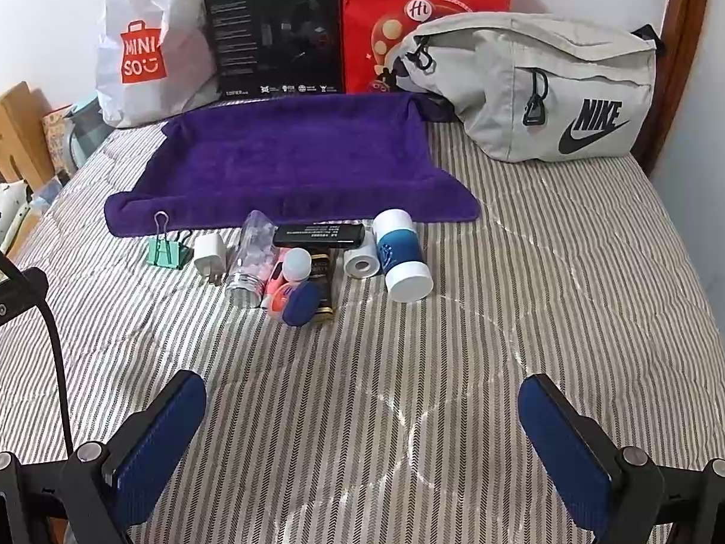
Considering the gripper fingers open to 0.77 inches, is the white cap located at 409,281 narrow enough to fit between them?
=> No.
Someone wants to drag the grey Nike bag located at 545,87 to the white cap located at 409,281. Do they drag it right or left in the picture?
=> Left.
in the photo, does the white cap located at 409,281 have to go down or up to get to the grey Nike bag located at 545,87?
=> Up.
